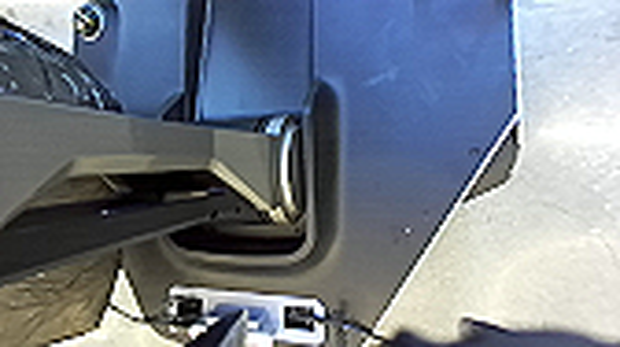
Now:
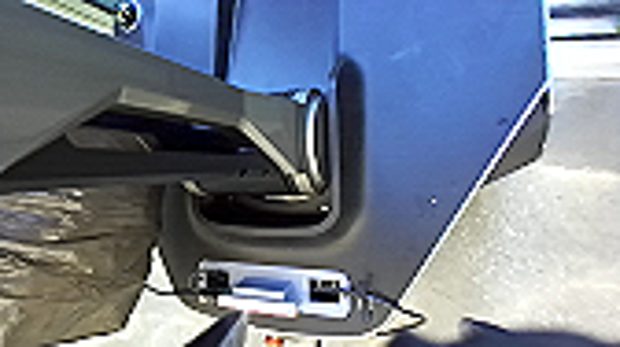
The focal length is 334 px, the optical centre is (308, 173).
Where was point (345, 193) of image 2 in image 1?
[319, 221]
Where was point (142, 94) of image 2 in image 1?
[98, 160]
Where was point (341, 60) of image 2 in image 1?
[315, 85]
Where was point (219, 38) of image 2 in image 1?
[189, 51]
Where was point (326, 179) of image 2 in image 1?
[300, 208]
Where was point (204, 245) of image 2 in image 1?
[175, 270]
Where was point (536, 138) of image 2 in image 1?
[506, 166]
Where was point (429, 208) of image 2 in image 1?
[404, 237]
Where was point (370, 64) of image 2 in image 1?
[345, 89]
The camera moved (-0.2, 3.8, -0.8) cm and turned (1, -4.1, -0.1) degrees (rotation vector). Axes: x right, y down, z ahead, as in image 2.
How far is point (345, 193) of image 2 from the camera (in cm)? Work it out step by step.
Same point in image 1: (319, 221)
Lens distortion: small
Without the rotation = (319, 221) rotated by (-1, 4.1, 0.1) degrees = (343, 227)
Parallax in y = 227 - 193 = 34 px
Pixels from centre = 227 - 173 = 54 px
Depth = (focal length × move down - pixels from centre × move ahead) / parallax = (334 × 3.8 - 54 × (-0.8)) / 34 = (1269.2 - (-43.2)) / 34 = 1312.4 / 34 = 38.6 cm
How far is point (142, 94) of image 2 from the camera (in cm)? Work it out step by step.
Same point in image 1: (98, 160)
Lens distortion: small
Without the rotation = (98, 160) rotated by (-1, 4.1, 0.1) degrees = (130, 166)
Parallax in y = 166 - 94 = 72 px
Pixels from centre = 166 - 173 = -7 px
Depth = (focal length × move down - pixels from centre × move ahead) / parallax = (334 × 3.8 - (-7) × (-0.8)) / 72 = (1269.2 - 5.6) / 72 = 1263.6 / 72 = 17.5 cm
